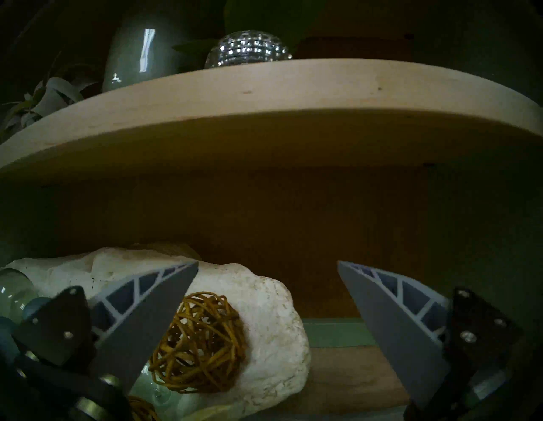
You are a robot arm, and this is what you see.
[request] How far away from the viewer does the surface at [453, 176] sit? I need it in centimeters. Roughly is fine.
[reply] 27 cm.
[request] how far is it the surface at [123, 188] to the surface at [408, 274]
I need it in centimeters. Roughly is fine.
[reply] 60 cm.
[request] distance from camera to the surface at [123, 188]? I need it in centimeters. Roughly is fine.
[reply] 41 cm.
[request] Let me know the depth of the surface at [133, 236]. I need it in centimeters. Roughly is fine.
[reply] 41 cm.
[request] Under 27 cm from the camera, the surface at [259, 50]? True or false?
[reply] True.
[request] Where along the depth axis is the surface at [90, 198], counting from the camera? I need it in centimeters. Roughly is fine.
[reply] 42 cm.
